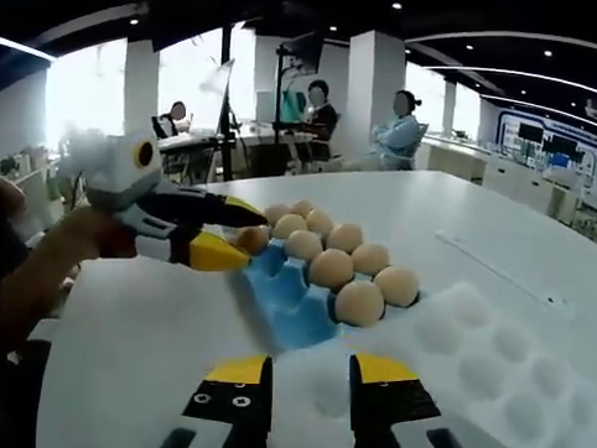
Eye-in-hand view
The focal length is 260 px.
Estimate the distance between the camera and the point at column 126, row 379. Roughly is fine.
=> 0.15 m.
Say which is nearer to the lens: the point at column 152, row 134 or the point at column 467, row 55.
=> The point at column 152, row 134.
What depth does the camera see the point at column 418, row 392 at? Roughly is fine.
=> 0.07 m.
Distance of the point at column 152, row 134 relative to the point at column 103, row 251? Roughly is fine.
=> 0.13 m.
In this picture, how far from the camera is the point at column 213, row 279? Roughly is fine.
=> 0.29 m.
